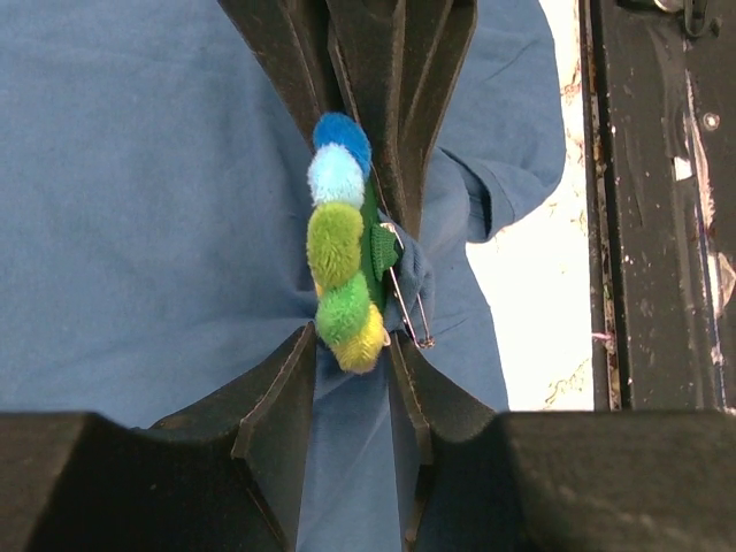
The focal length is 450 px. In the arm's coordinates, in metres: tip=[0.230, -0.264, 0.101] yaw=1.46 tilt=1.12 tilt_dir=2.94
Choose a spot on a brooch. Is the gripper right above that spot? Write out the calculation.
Brooch: at (342, 259)
Where the gripper would land: (351, 338)
Offset right in the picture ≈ -0.009 m
Offset up in the picture ≈ 0.010 m
Picture right, in the arm's axes = (cos(yaw), sin(yaw)) = (cos(1.46), sin(1.46)) = (0.111, 0.994)
Picture up, in the arm's axes = (-sin(yaw), cos(yaw)) = (-0.994, 0.111)
Move = offset right × picture right + offset up × picture up = -0.009 × (0.111, 0.994) + 0.010 × (-0.994, 0.111) = (-0.011, -0.008) m
Goal = tip + move = (0.230, -0.264) + (-0.011, -0.008) = (0.219, -0.272) m
Length of the move = √((-0.011)² + (-0.008)²) = 0.014 m
Lined up (within 0.02 m)? 0.014 < 0.02, so yes
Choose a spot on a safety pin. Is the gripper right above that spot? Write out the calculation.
Safety pin: at (403, 306)
Where the gripper would land: (351, 338)
Offset right in the picture ≈ 0.012 m
Offset up in the picture ≈ 0.007 m
Picture right, in the arm's axes = (cos(yaw), sin(yaw)) = (cos(1.46), sin(1.46)) = (0.111, 0.994)
Picture up, in the arm's axes = (-sin(yaw), cos(yaw)) = (-0.994, 0.111)
Move = offset right × picture right + offset up × picture up = 0.012 × (0.111, 0.994) + 0.007 × (-0.994, 0.111) = (-0.006, 0.013) m
Goal = tip + move = (0.230, -0.264) + (-0.006, 0.013) = (0.224, -0.251) m
Length of the move = √((-0.006)² + 0.013²) = 0.014 m
Lined up (within 0.02 m)? 0.014 < 0.02, so yes
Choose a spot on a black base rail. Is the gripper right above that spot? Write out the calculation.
Black base rail: at (656, 230)
Where the gripper would land: (351, 338)
Offset right in the picture ≈ 0.208 m
Offset up in the picture ≈ 0.083 m
Picture right, in the arm's axes = (cos(yaw), sin(yaw)) = (cos(1.46), sin(1.46)) = (0.111, 0.994)
Picture up, in the arm's axes = (-sin(yaw), cos(yaw)) = (-0.994, 0.111)
Move = offset right × picture right + offset up × picture up = 0.208 × (0.111, 0.994) + 0.083 × (-0.994, 0.111) = (-0.059, 0.216) m
Goal = tip + move = (0.230, -0.264) + (-0.059, 0.216) = (0.171, -0.048) m
Length of the move = √((-0.059)² + 0.216²) = 0.224 m
Lined up (within 0.02 m)? 0.224 ≥ 0.02, so no
